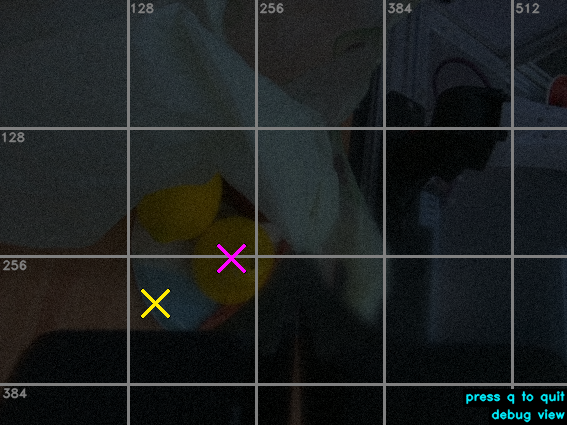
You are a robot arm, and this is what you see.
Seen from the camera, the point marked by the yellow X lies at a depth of 338 mm.
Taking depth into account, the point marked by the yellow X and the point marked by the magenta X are 90 mm apart.
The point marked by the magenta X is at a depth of 302 mm.
